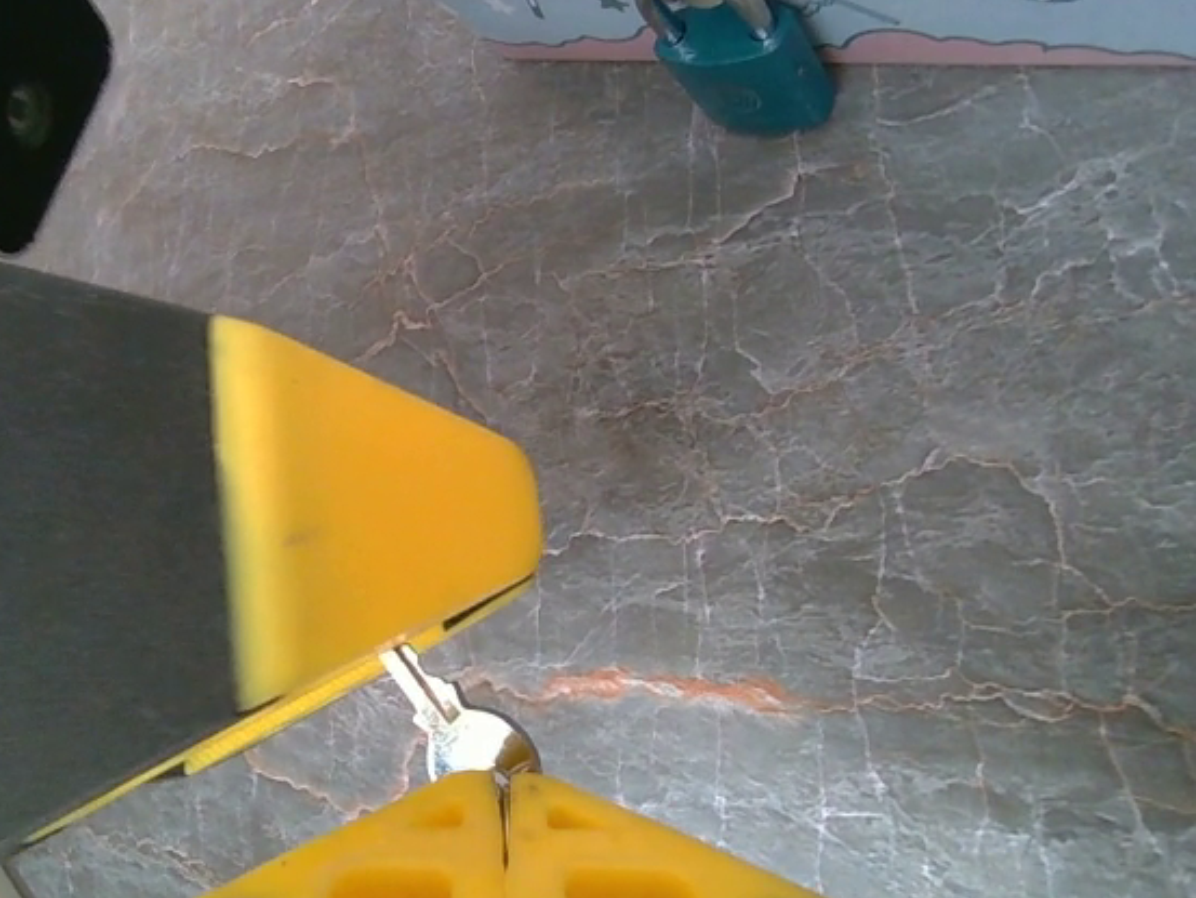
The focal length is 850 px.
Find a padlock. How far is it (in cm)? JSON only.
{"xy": [742, 57], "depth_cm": 13.8}
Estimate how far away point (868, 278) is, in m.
0.15
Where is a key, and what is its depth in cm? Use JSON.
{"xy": [468, 738], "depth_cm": 9.6}
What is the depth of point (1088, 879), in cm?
11.9
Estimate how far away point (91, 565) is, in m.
0.07
